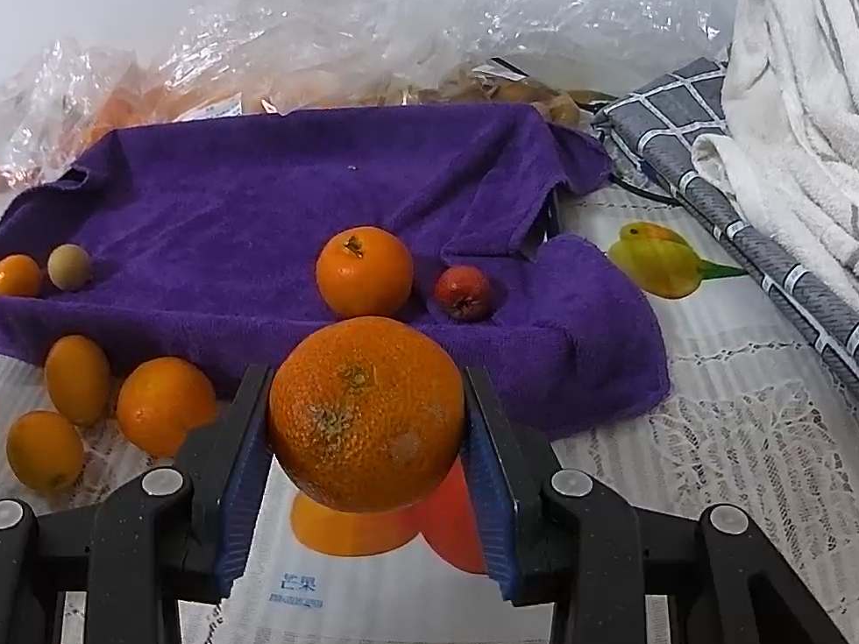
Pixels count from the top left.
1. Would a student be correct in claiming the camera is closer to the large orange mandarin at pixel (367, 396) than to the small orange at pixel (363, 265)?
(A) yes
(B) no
A
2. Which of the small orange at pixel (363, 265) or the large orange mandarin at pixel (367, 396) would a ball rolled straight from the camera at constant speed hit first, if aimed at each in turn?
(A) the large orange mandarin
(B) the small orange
A
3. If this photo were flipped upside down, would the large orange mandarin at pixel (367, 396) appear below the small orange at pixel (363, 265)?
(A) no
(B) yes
A
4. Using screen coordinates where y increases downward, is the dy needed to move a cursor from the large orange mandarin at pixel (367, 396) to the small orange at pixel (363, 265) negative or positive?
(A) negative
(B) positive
A
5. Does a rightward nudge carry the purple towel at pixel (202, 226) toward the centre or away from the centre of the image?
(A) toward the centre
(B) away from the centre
A
